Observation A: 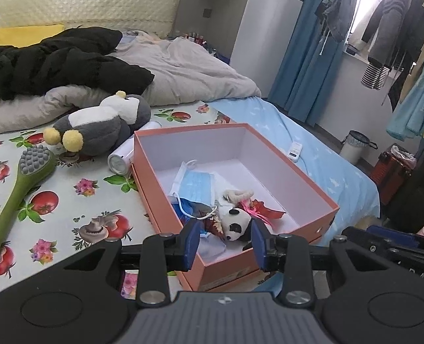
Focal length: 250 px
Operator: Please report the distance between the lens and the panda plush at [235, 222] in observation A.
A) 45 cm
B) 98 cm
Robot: A) 45 cm
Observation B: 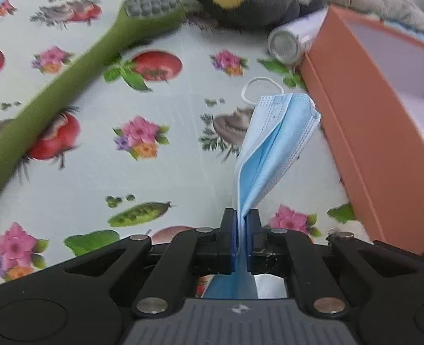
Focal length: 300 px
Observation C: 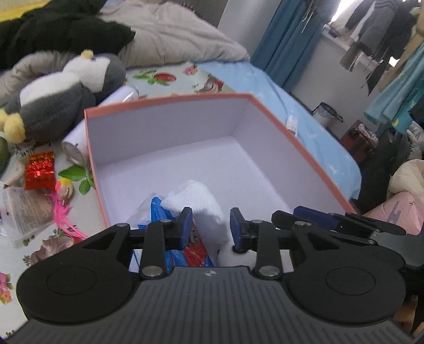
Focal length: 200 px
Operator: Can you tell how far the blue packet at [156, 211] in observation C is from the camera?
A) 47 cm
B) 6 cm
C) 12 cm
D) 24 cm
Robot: D) 24 cm
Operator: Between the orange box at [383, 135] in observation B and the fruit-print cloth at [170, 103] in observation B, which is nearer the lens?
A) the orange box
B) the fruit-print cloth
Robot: A) the orange box
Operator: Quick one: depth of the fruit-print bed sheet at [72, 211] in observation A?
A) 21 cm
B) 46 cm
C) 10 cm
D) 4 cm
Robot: B) 46 cm
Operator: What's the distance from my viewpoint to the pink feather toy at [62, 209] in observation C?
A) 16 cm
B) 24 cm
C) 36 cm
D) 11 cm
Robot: B) 24 cm
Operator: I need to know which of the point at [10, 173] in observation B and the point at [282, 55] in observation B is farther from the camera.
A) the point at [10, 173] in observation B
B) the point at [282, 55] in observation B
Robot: B) the point at [282, 55] in observation B
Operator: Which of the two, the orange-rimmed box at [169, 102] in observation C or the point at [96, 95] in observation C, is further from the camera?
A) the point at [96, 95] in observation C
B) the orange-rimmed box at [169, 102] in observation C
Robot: A) the point at [96, 95] in observation C
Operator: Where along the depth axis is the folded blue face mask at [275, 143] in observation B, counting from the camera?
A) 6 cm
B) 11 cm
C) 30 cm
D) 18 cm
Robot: D) 18 cm
